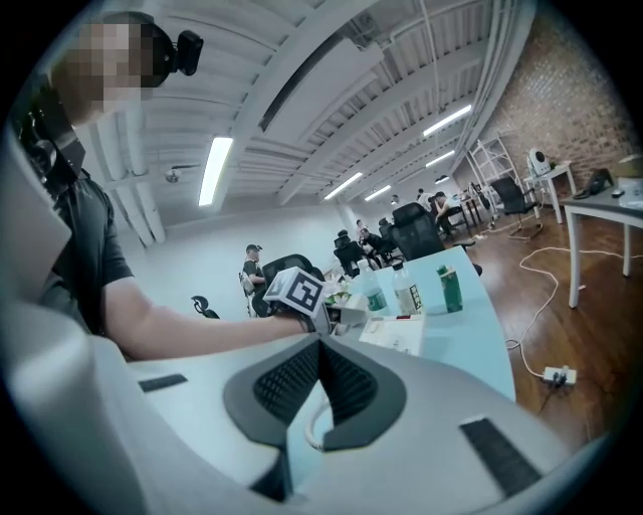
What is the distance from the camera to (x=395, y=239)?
1391 mm

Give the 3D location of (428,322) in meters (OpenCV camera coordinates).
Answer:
(0.301, 0.186, 0.360)

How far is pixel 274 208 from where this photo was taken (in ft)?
11.52

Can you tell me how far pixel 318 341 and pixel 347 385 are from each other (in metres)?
0.03

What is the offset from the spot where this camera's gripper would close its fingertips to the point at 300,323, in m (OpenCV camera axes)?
(-0.027, 0.053, 0.122)

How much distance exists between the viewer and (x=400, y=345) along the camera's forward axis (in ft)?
0.90

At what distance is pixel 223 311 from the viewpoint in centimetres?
225.6

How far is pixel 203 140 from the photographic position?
4.634ft

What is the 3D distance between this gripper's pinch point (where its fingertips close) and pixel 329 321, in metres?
0.15

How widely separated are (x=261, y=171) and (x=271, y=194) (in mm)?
945

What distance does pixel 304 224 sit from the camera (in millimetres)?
3948

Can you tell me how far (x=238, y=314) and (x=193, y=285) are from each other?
3.027ft

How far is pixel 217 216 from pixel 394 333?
3346mm

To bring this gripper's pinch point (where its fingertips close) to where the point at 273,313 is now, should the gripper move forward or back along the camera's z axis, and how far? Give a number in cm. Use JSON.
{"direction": "forward", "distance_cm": 14.6}

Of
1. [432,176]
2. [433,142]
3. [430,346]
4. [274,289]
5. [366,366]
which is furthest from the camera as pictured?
[432,176]

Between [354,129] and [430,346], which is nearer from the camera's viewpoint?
[430,346]

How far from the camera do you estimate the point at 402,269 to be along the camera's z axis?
1.215 feet

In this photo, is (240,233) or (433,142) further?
(433,142)

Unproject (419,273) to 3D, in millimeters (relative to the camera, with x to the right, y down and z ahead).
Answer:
(501, 84, 703)

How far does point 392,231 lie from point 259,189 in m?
3.02

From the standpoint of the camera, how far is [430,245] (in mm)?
1207

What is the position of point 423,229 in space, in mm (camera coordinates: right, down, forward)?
(930, -247, 1237)

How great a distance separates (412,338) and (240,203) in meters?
3.60

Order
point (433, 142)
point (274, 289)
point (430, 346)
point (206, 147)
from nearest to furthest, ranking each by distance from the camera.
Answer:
point (274, 289) → point (430, 346) → point (206, 147) → point (433, 142)

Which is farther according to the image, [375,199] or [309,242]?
[375,199]

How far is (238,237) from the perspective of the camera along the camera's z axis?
9.147ft

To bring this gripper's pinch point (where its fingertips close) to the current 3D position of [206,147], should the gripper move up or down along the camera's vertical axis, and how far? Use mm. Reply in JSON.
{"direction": "up", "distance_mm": 1581}
